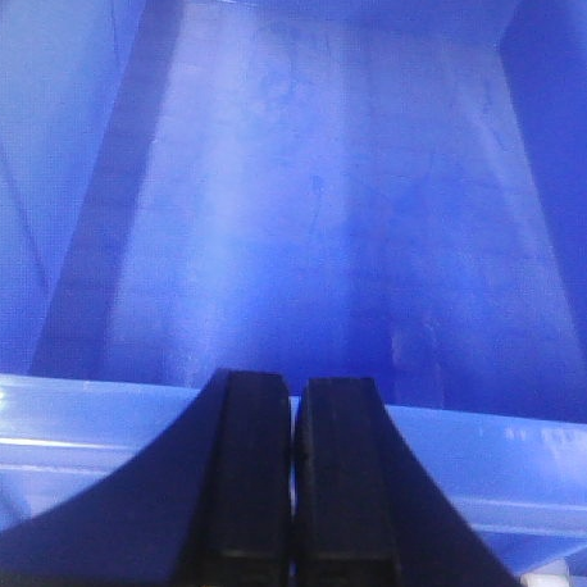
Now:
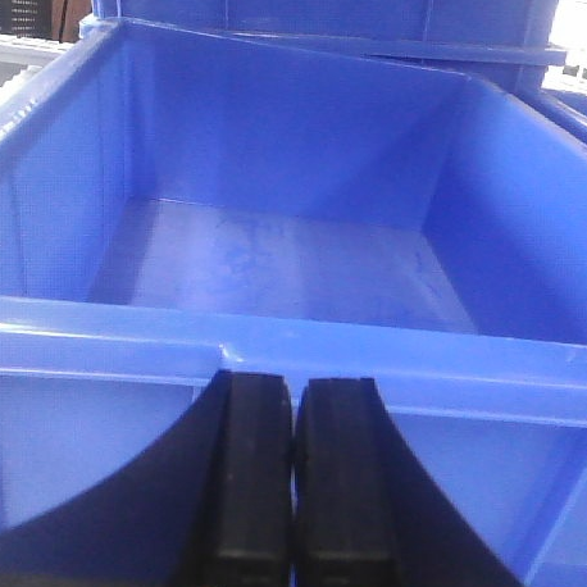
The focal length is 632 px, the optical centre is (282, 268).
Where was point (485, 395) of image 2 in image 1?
[532, 518]
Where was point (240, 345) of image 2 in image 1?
hidden
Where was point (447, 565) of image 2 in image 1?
on the gripper
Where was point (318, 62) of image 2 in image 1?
out of view
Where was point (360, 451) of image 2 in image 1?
on the gripper
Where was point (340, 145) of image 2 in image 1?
out of view
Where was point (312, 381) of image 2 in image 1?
on the gripper
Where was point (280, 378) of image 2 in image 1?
on the gripper
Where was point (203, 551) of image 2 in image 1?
on the gripper
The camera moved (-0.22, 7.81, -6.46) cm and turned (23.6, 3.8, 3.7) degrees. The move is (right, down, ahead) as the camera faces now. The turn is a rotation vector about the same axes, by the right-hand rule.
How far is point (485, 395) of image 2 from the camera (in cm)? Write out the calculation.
In image 1: (532, 518)
Lens distortion: small
Corrected for the turn = (532, 518) rotated by (-23.6, -3.8, -3.7) degrees = (581, 865)
Disparity in y = 865 - 395 = 470 px
Pixels from centre = 865 - 268 = 597 px
Depth = (focal length * move down - pixels from centre * move ahead) / disparity = (632 * 7.81 - 597 * (-6.46)) / 470 = (4935.92 - (-3856.62)) / 470 = 8792.54 / 470 = 18.7 cm
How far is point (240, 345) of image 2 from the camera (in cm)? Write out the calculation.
In image 1: hidden, so can't triangulate
Depth by eye: about 18.2 cm
